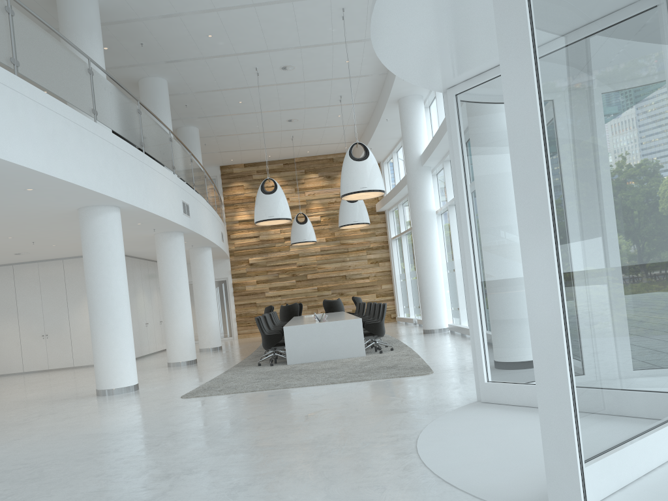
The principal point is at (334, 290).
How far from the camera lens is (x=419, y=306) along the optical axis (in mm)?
19672

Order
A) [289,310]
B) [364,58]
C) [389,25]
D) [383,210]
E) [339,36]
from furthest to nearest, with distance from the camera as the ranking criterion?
[383,210] > [289,310] > [364,58] > [339,36] > [389,25]

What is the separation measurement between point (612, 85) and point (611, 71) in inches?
2.4

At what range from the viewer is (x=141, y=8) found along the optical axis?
33.9 feet

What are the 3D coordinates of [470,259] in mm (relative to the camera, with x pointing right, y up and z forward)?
(1340, 300, 5672)

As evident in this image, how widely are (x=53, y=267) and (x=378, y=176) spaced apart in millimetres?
10160

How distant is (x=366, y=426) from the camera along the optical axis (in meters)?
5.22

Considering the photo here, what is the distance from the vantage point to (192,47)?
12103mm

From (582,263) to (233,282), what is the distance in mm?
20298

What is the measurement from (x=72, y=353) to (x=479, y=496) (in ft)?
49.8

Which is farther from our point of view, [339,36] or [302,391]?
[339,36]

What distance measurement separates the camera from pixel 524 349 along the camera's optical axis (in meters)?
5.32

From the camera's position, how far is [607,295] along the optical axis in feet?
8.31

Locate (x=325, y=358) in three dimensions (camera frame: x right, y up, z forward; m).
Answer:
(-0.15, -1.29, 10.99)

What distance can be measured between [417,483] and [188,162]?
40.0 feet

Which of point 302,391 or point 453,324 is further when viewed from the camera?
point 453,324

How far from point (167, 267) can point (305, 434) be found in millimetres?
9008

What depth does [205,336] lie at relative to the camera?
17.1m

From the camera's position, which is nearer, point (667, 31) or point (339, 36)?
point (667, 31)

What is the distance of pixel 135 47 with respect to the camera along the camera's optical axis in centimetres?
1183

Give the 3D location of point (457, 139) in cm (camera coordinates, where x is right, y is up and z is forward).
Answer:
(121, 149, 568)

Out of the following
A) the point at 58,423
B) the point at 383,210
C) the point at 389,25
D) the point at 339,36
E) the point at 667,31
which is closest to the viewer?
the point at 667,31

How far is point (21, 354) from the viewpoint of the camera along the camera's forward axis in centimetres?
1609
